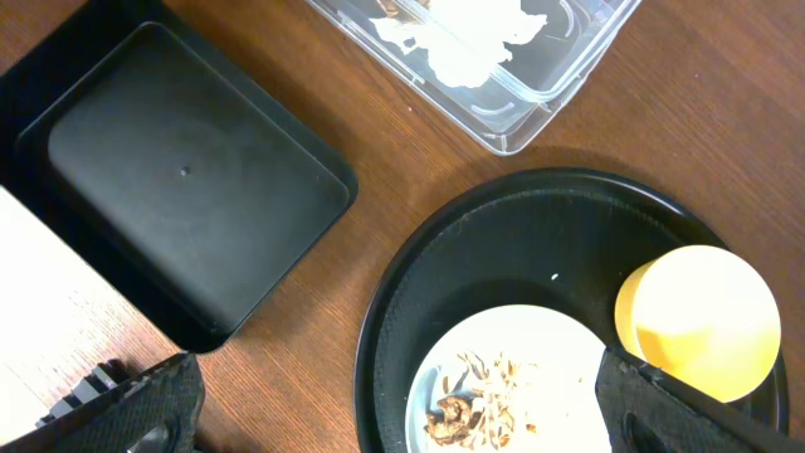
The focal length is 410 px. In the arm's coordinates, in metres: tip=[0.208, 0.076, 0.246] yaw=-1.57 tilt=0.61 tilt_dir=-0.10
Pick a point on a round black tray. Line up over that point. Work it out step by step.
Round black tray: pixel (541, 239)
Where the gripper would land: (380, 312)
Error right in the image: about 0.142 m
Error up in the image: about 0.064 m
Image right, in the arm's axes = (cos(yaw), sin(yaw)) = (cos(-1.57), sin(-1.57)) = (0.001, -1.000)
Image up, in the arm's axes = (-sin(yaw), cos(yaw)) = (1.000, 0.001)
Move = error right * image right + error up * image up = 0.142 * (0.001, -1.000) + 0.064 * (1.000, 0.001) = (0.064, -0.142) m
New position = tip + move = (0.208, 0.076) + (0.064, -0.142) = (0.272, -0.066) m
Distance to move = sqrt(0.064^2 + (-0.142)^2) = 0.156 m
Lined up to begin with (within 0.02 m)? 0.156 >= 0.02, so no
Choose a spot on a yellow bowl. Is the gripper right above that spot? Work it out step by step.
Yellow bowl: pixel (697, 316)
Where the gripper would land: (380, 312)
Error right in the image: about 0.276 m
Error up in the image: about -0.003 m
Image right, in the arm's axes = (cos(yaw), sin(yaw)) = (cos(-1.57), sin(-1.57)) = (0.001, -1.000)
Image up, in the arm's axes = (-sin(yaw), cos(yaw)) = (1.000, 0.001)
Move = error right * image right + error up * image up = 0.276 * (0.001, -1.000) + (-0.003) * (1.000, 0.001) = (-0.003, -0.276) m
New position = tip + move = (0.208, 0.076) + (-0.003, -0.276) = (0.205, -0.200) m
Distance to move = sqrt((-0.003)^2 + (-0.276)^2) = 0.276 m
Lined up (within 0.02 m)? 0.276 >= 0.02, so no
